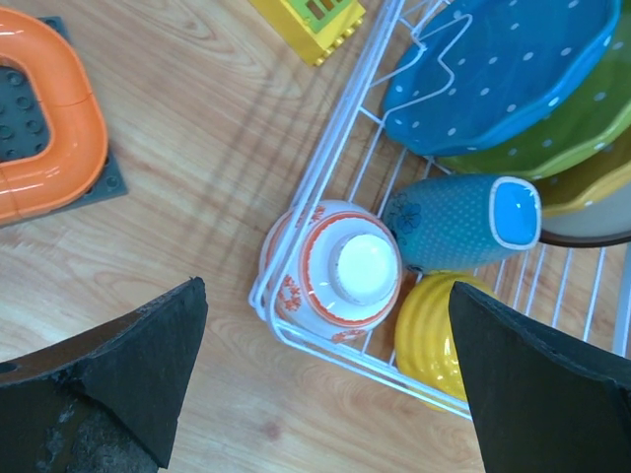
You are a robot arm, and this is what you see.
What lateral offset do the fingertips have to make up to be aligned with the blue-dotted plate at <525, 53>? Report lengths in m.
The sideways correction needed to align the end effector with the blue-dotted plate at <525, 53> is 0.139 metres right.

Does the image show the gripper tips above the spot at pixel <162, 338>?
Yes.

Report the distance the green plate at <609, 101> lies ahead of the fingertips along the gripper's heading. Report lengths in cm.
Moving straight along its axis, the tool tip reaches the level of the green plate at <609, 101> after 17.8 centimetres.

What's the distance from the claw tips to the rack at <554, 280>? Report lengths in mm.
From the fingertips, the distance to the rack at <554, 280> comes to 439 millimetres.

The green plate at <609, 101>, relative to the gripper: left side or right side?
Aligning the TCP with the green plate at <609, 101> requires a shift to the right.

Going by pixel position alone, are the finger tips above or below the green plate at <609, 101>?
The finger tips appear below the green plate at <609, 101> in the photo.

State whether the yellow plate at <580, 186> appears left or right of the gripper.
To bring the tool in line with the yellow plate at <580, 186>, nudge it right.

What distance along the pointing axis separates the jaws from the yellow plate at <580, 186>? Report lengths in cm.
The approach depth from the fingertips to the yellow plate at <580, 186> is about 14.8 centimetres.

